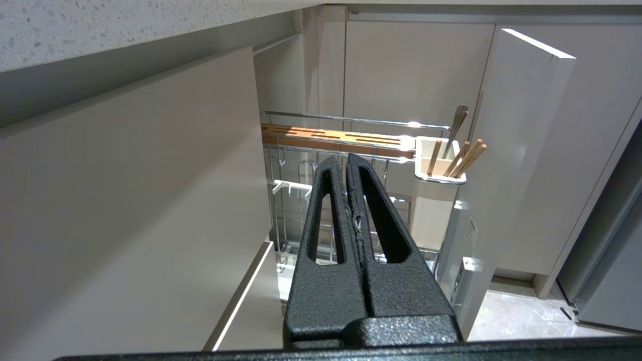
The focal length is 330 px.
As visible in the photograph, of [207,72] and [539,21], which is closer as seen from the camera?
[207,72]

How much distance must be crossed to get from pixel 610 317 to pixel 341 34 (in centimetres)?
104.9

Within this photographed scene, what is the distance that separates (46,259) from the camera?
0.685 ft

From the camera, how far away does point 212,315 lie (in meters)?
0.443

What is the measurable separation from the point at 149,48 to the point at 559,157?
2.873ft

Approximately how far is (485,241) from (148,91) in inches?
21.66

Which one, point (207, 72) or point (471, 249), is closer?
point (207, 72)

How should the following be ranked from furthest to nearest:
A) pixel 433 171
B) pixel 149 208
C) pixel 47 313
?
pixel 433 171
pixel 149 208
pixel 47 313

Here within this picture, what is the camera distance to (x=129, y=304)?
0.944 feet

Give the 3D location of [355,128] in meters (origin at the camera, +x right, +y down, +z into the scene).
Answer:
(0.094, -0.155, 0.877)

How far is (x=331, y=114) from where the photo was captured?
87.4cm

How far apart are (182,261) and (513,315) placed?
99.9 cm

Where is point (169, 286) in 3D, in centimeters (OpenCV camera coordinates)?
(-15.7, 10.4, 34.1)

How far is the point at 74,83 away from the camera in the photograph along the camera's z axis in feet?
0.772

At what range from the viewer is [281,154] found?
2.266 feet

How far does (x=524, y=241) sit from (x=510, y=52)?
59.5 cm

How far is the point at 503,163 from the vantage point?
1.694 feet

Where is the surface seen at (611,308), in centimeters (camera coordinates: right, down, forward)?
(79.1, 33.1, 87.9)

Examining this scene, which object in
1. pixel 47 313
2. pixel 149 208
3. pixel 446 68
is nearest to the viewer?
pixel 47 313

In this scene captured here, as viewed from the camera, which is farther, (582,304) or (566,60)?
(582,304)

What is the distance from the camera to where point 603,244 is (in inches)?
32.50

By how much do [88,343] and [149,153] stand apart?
157 millimetres

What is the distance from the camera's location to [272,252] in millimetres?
654
